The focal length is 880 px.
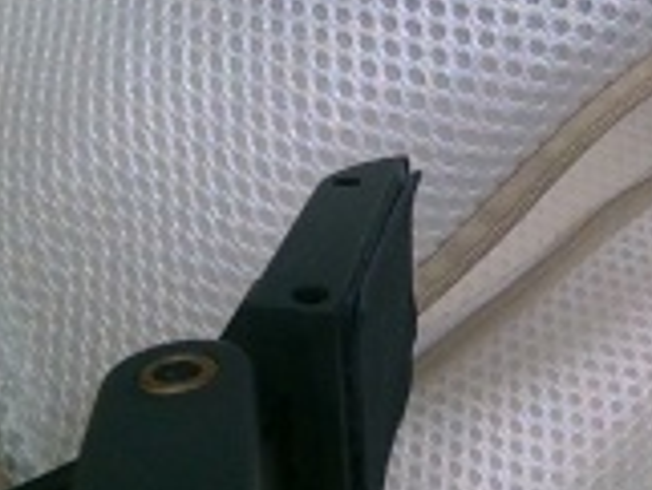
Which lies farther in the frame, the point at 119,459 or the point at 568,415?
the point at 568,415

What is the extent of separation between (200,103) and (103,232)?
0.031 metres

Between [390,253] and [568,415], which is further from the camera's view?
[568,415]

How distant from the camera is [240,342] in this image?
0.083m

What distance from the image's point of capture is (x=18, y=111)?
0.645ft

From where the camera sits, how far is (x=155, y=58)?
0.187 m

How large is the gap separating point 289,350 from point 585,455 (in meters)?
0.108

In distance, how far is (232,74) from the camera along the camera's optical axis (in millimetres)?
179

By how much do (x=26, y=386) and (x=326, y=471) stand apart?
0.108 m

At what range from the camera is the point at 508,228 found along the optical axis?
16.6 cm

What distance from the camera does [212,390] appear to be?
7.6cm

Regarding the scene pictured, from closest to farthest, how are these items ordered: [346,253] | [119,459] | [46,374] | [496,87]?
[119,459]
[346,253]
[496,87]
[46,374]

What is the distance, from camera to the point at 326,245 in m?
0.092

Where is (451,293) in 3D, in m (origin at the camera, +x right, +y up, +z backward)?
(0.026, -0.010, -0.182)

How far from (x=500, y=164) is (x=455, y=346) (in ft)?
0.131

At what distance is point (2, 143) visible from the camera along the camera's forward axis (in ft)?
0.641

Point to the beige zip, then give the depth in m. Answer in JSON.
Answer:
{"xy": [593, 115], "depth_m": 0.154}

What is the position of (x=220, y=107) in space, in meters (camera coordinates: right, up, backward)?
(-0.019, 0.027, -0.179)
